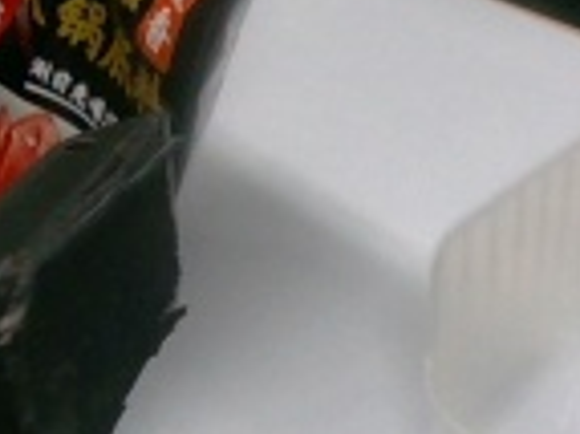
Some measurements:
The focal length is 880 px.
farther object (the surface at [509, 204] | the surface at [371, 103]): surface at [371, 103]
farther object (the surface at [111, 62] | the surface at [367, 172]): surface at [367, 172]
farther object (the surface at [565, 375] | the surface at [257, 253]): surface at [257, 253]
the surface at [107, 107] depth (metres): 0.260
